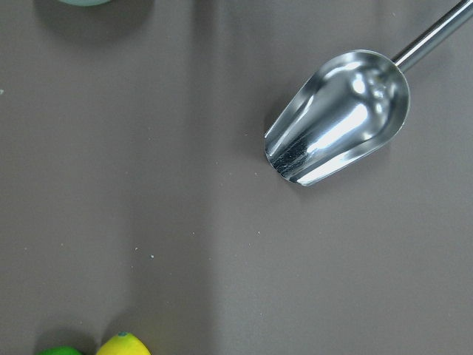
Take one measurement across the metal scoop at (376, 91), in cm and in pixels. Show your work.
Actual size ≈ 8.9 cm
Edges: (354, 51), (397, 131)
Size in the image = sqrt((397 - 354)^2 + (131 - 51)^2) = 91 px
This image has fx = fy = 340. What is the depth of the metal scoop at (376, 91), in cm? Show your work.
Distance = focal length * actual size / size in the image = 340 * 8.9 / 91 = 33.3 cm
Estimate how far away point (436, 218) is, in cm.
36.6
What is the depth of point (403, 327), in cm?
36.6
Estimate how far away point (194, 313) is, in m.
0.371
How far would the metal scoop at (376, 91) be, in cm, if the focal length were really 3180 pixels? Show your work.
Distance = focal length * actual size / size in the image = 3180 * 8.9 / 91 = 311.0 cm
